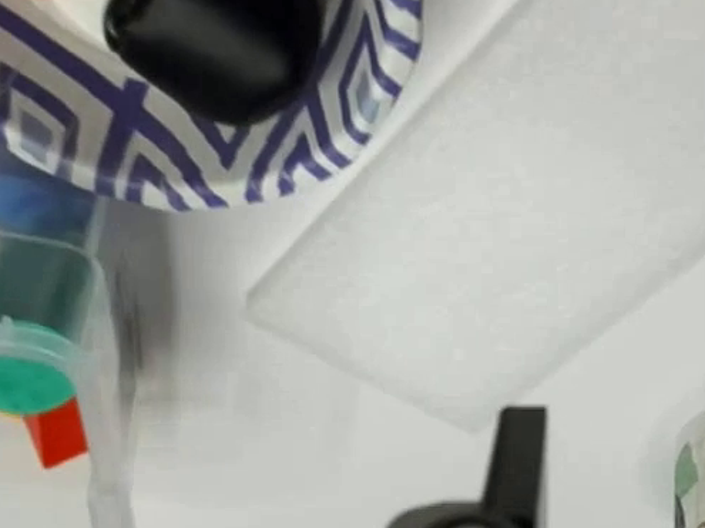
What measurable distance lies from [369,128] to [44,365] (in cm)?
11.0

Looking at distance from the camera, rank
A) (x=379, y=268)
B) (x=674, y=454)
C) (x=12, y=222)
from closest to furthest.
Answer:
1. (x=12, y=222)
2. (x=379, y=268)
3. (x=674, y=454)

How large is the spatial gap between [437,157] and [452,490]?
8.22 inches

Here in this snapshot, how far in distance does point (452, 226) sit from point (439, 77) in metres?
0.064

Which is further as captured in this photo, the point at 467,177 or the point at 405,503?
the point at 405,503

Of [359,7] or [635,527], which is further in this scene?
[635,527]

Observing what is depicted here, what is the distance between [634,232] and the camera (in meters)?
0.376

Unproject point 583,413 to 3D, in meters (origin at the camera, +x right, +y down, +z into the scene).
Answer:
(0.103, 0.067, 0.458)

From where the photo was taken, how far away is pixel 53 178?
355 millimetres

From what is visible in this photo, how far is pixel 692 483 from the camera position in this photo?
433 mm

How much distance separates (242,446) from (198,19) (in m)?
0.258

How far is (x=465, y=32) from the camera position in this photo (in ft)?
1.083

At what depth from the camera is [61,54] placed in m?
0.342

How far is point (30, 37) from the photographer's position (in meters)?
0.337

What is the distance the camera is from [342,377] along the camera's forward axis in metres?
0.458

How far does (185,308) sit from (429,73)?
0.151 m

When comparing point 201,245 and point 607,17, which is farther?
point 201,245

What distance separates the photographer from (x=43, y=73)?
0.339 m

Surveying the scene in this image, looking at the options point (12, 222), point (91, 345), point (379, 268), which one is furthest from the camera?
point (379, 268)

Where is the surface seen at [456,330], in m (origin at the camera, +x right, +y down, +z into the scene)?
(0.042, 0.027, 0.426)

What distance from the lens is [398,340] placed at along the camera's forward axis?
0.434 metres

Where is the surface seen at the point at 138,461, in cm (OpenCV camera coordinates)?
(-9.8, 9.4, 51.7)

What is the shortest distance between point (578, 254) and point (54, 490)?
286 millimetres
